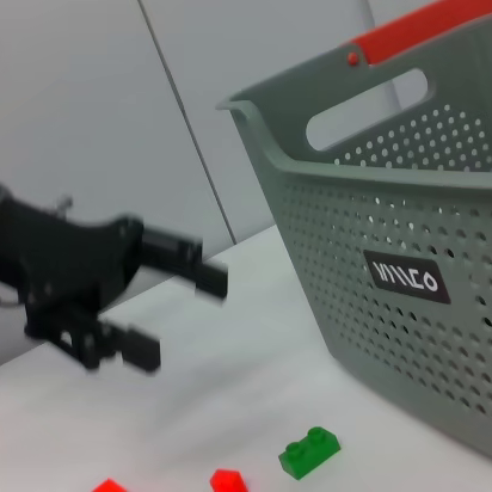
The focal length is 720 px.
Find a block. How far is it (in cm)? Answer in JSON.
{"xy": [306, 455], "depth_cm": 40.4}
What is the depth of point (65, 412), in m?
0.586
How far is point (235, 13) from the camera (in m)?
0.787
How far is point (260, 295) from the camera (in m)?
0.659
